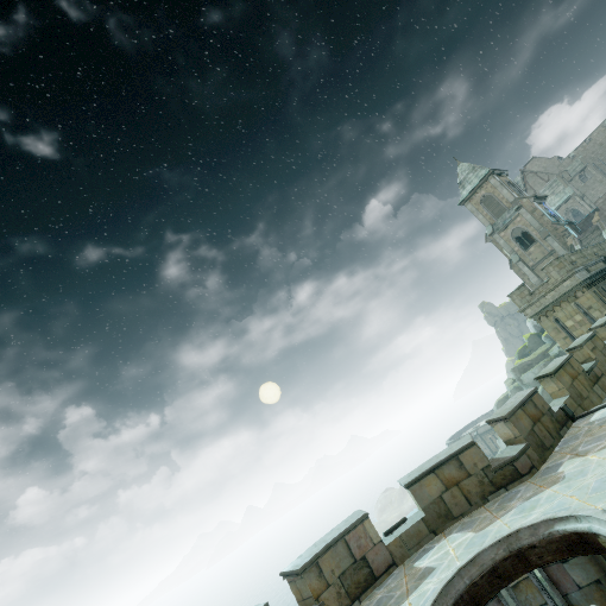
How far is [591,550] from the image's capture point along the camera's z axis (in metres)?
6.07

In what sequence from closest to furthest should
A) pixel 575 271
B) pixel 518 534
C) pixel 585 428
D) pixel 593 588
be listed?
pixel 518 534
pixel 593 588
pixel 585 428
pixel 575 271

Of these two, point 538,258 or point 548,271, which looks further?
point 538,258

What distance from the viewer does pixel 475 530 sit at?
829cm

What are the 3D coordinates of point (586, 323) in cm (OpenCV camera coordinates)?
(1790, 136, 2347)

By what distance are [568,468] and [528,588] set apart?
3.26 m

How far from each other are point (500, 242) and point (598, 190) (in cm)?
3325

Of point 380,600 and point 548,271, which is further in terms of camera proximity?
point 548,271

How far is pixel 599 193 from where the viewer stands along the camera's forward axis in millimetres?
65066

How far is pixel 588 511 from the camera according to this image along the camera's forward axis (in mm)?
5962

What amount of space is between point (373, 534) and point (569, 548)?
451 centimetres

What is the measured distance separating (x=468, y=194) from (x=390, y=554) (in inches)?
1972

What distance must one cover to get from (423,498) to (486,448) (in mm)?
61273

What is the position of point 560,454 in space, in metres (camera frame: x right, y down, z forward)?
(6.66, 3.93, 9.48)

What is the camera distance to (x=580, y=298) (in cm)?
2350

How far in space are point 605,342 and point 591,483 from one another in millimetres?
13213

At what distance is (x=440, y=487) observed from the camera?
9.87m

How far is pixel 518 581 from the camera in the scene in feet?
29.1

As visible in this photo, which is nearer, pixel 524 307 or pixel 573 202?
pixel 524 307

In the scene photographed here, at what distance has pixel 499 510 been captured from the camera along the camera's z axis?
28.0 ft

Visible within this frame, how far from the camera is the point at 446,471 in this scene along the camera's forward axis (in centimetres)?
997

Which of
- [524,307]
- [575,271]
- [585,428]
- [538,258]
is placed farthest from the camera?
[538,258]

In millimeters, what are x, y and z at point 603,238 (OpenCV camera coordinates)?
(30458, -6458, 38043)
